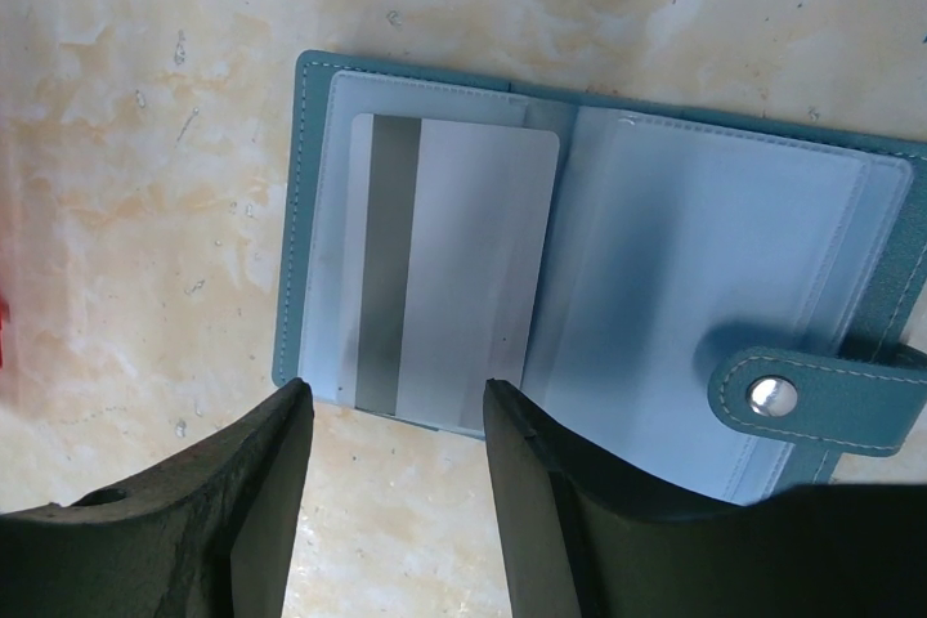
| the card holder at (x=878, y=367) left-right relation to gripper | right |
